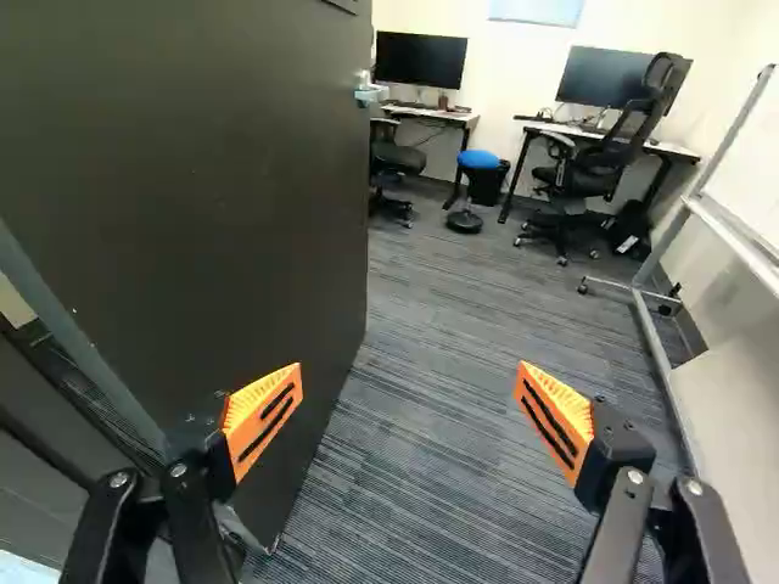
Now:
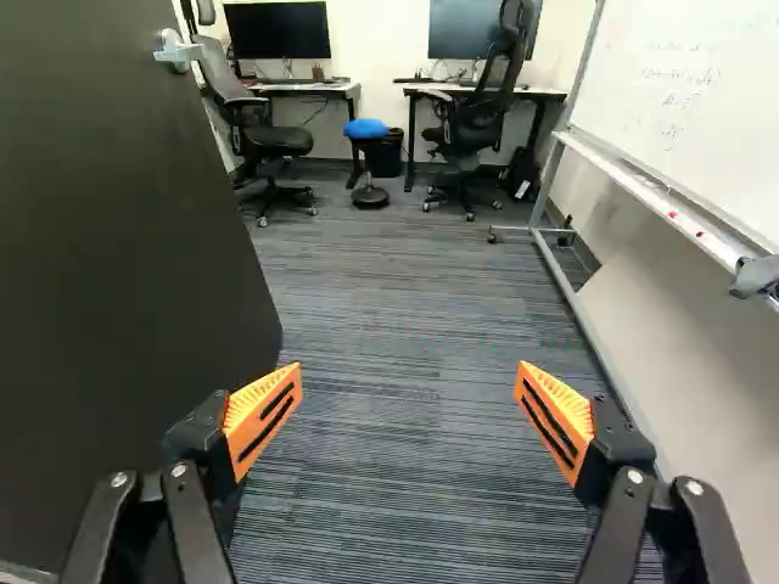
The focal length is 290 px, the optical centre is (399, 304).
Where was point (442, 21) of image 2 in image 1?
[579, 68]
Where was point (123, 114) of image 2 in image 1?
[333, 143]
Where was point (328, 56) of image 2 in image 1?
[456, 87]
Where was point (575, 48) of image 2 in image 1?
[720, 112]
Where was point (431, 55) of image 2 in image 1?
[559, 98]
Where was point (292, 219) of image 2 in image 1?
[389, 228]
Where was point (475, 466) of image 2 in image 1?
[526, 516]
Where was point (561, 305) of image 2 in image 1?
[652, 380]
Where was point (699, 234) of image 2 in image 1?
out of view
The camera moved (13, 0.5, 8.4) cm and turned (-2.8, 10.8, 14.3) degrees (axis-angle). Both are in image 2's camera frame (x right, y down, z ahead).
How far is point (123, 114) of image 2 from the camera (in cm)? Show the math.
Same point in image 1: (333, 143)
Lens distortion: too large to triangulate
Depth by eye ≈ 48.1 cm
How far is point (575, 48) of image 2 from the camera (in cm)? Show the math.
Same point in image 1: (720, 112)
Lens distortion: too large to triangulate
Depth by eye ≈ 209.7 cm
